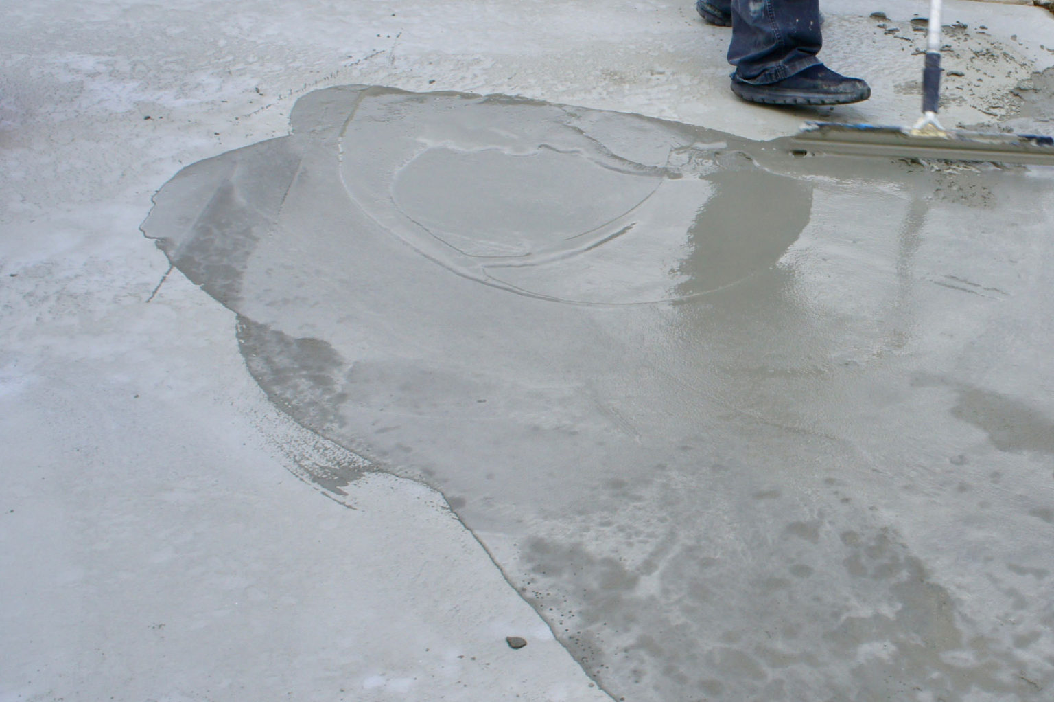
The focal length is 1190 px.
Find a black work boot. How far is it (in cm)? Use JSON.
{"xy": [804, 88], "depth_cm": 250.8}
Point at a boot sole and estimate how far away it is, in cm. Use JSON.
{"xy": [796, 96], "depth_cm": 250.9}
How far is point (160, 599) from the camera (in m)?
1.55
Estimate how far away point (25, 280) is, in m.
1.94
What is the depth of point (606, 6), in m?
3.00
